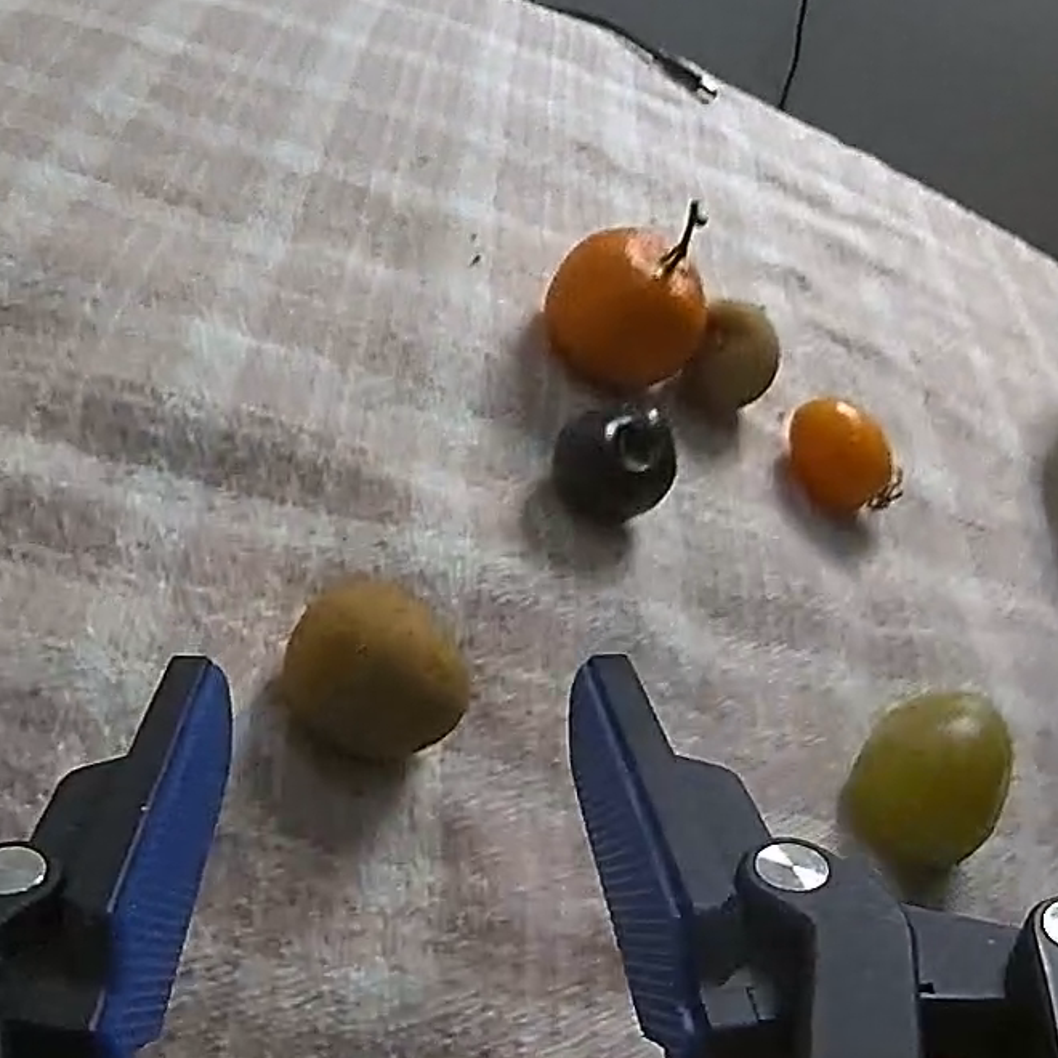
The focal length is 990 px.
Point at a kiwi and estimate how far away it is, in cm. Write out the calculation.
Position in the image: (371, 675)
Edges: (309, 606), (433, 743)
Size in the image = sqrt((433 - 309)^2 + (743 - 606)^2) = 185 px
Real size ≈ 2.7 cm
Depth = focal length * real size / size in the image = 990 * 2.7 / 185 = 14.4 cm
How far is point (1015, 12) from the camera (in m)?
0.566
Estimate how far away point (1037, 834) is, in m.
0.172
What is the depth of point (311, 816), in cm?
13.5
